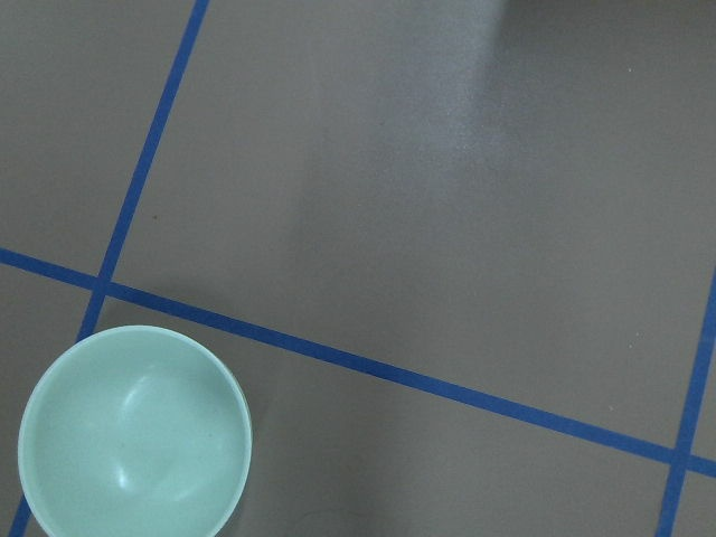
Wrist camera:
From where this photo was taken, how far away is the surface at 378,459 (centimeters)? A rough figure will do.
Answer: about 34 centimeters
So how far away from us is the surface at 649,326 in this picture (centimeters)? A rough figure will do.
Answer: about 34 centimeters
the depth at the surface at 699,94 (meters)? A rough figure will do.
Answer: about 0.35 meters
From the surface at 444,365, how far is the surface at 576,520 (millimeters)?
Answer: about 128 millimeters
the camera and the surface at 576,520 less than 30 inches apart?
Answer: yes
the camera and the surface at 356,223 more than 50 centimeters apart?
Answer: no
